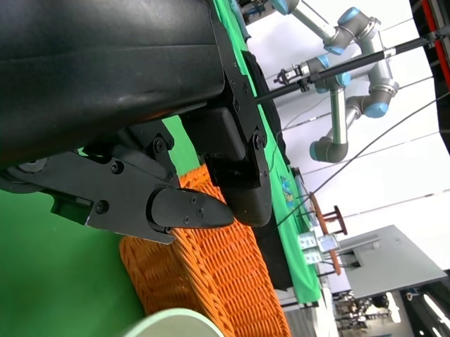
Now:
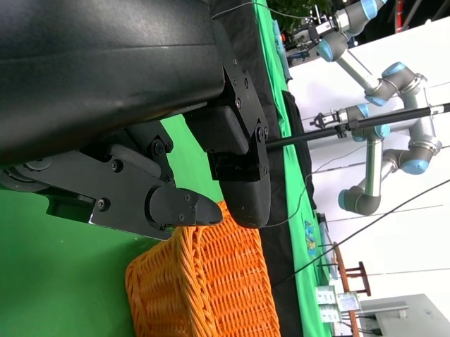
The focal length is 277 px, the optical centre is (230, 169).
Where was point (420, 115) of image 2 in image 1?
[376, 59]
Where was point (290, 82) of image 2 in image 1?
[248, 40]
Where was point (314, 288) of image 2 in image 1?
[296, 236]
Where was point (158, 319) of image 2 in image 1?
[158, 282]
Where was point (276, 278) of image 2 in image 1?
[261, 233]
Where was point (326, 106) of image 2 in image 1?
[287, 60]
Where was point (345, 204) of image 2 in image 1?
[317, 155]
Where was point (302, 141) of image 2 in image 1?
[268, 99]
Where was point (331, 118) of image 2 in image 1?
[293, 73]
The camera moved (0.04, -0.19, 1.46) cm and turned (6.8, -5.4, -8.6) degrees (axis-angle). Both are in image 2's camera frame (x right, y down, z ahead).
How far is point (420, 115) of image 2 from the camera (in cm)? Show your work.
Match in image 1: (376, 59)
Lens distortion: small
Corrected for the turn = (376, 59) rotated by (-6.8, 5.4, 8.6) degrees = (418, 115)
Disparity in x = 418 - 420 = -2 px, too small to triangulate
Depth ~ 72.8 cm
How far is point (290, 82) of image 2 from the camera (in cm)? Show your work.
Match in image 1: (248, 40)
Lens distortion: small
Corrected for the turn = (248, 40) rotated by (-6.8, 5.4, 8.6) degrees = (289, 82)
Disparity in x = 289 - 290 = -1 px, too small to triangulate
Depth ~ 197.6 cm
